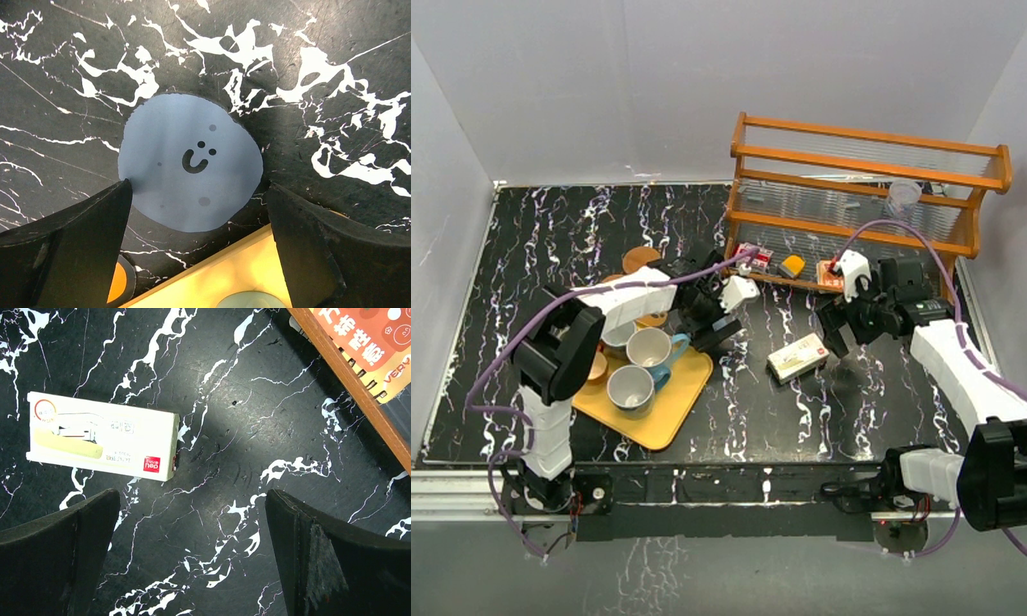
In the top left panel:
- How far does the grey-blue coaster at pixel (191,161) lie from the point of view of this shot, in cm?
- 14.3 centimeters
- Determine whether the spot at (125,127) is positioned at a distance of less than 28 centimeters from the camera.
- Yep
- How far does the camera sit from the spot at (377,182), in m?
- 0.147 meters
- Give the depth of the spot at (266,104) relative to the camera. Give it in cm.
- 12.9 centimeters
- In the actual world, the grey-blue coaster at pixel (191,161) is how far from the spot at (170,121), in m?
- 0.025 meters
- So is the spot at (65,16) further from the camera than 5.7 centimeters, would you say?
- Yep
